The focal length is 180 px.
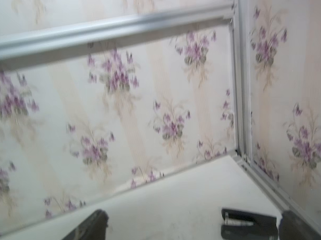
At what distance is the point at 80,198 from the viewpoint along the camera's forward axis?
1.773 feet

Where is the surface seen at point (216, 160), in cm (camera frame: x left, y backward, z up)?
(-17.5, -52.5, -11.6)

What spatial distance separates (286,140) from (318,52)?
8.00 inches

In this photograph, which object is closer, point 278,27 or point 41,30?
point 278,27

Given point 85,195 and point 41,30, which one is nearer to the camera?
point 41,30

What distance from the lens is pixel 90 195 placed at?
54.2 centimetres

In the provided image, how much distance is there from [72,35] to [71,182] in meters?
0.35

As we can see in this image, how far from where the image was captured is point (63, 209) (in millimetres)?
541

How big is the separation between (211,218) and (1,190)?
511 mm

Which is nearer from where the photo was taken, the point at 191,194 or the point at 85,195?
the point at 191,194

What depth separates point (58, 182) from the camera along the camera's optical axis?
0.52 m

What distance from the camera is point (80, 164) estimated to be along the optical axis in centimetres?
51.7

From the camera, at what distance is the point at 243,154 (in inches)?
22.08

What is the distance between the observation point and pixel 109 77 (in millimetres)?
466

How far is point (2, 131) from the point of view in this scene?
469 mm

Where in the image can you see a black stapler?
[249, 226]

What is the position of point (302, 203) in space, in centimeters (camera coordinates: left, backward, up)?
(-33.7, -37.0, -18.7)

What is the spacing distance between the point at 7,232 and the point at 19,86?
0.36m
